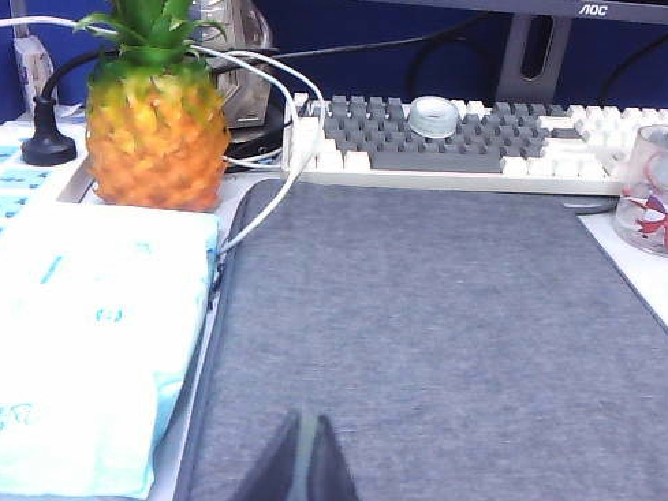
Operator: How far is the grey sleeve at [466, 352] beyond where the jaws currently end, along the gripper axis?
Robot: Looking down the gripper's axis, the fingertips are behind the grey sleeve at [466, 352] by 18.8 cm.
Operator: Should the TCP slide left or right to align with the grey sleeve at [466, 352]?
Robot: To bring the tool in line with the grey sleeve at [466, 352], nudge it right.
